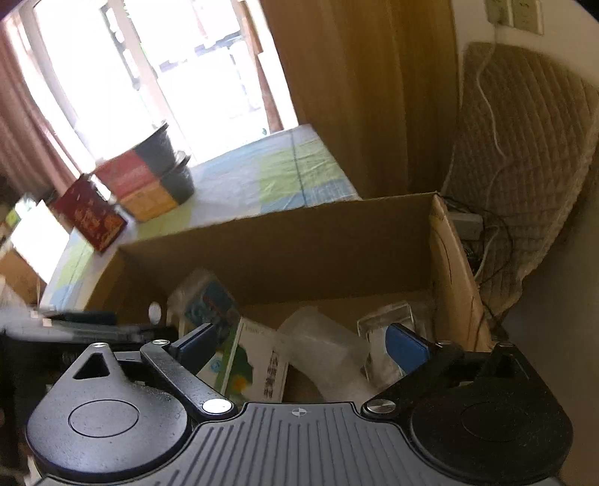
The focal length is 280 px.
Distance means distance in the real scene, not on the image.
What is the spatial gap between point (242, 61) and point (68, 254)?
5.329ft

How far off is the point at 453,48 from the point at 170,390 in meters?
0.901

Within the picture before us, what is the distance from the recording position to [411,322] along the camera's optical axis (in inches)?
8.69

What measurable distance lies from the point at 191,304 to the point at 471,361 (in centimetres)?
24.1

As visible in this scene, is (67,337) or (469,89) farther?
(469,89)

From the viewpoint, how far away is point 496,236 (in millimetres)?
576

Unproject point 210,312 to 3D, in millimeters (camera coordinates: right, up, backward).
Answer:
(-90, -54, -273)

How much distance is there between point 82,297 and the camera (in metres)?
0.451

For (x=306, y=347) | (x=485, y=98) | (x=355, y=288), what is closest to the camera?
(x=306, y=347)

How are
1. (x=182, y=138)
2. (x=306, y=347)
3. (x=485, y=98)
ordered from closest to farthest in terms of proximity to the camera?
1. (x=306, y=347)
2. (x=485, y=98)
3. (x=182, y=138)

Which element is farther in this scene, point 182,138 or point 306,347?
point 182,138

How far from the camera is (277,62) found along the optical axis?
21.34 inches

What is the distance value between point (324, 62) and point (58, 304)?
839 mm

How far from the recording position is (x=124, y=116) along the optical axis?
1386 mm

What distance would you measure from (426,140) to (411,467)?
0.884 meters

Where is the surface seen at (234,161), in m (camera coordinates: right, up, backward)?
(-0.146, 0.226, -0.608)

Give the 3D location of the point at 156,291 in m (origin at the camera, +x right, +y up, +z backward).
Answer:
(-0.182, -0.041, -0.327)

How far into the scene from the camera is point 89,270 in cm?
50.4

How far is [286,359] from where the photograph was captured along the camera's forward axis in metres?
0.247

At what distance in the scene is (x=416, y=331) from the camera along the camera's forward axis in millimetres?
229

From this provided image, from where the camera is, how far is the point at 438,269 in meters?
0.192

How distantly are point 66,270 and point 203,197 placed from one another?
0.439 metres

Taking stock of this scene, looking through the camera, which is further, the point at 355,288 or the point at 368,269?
the point at 355,288
